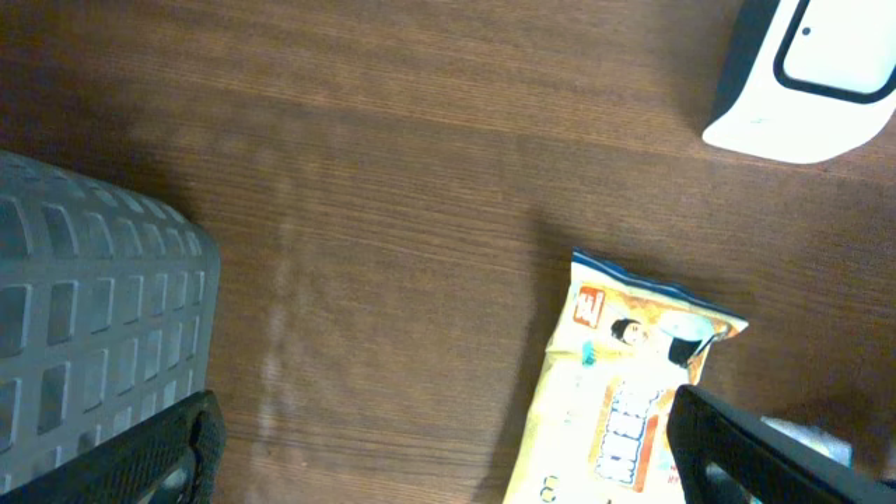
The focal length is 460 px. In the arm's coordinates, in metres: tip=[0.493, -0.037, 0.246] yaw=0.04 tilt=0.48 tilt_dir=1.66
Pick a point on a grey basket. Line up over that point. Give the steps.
Grey basket: pixel (109, 266)
Spot straight below the gripper: (458, 304)
Error right in the image ≈ -0.160 m
Error up in the image ≈ 0.028 m
Image right, in the arm's axes = (cos(yaw), sin(yaw)) = (cos(0.04), sin(0.04)) = (0.999, 0.040)
Image up, in the arm's axes = (-sin(yaw), cos(yaw)) = (-0.040, 0.999)
Move = error right * image right + error up * image up = -0.160 * (0.999, 0.040) + 0.028 * (-0.040, 0.999) = (-0.161, 0.022) m
Goal = tip + move = (0.493, -0.037) + (-0.161, 0.022) = (0.332, -0.015) m
Length of the move = sqrt((-0.161)^2 + 0.022^2) = 0.162 m
Lined up to begin with (within 0.02 m)? 0.162 >= 0.02, so no
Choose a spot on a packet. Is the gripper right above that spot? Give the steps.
Packet: pixel (636, 333)
Spot straight below the gripper: (458, 304)
Error right in the image ≈ 0.121 m
Error up in the image ≈ -0.016 m
Image right, in the arm's axes = (cos(yaw), sin(yaw)) = (cos(0.04), sin(0.04)) = (0.999, 0.040)
Image up, in the arm's axes = (-sin(yaw), cos(yaw)) = (-0.040, 0.999)
Move = error right * image right + error up * image up = 0.121 * (0.999, 0.040) + (-0.016) * (-0.040, 0.999) = (0.122, -0.011) m
Goal = tip + move = (0.493, -0.037) + (0.122, -0.011) = (0.615, -0.048) m
Length of the move = sqrt(0.122^2 + (-0.011)^2) = 0.122 m
Lined up (within 0.02 m)? 0.122 >= 0.02, so no
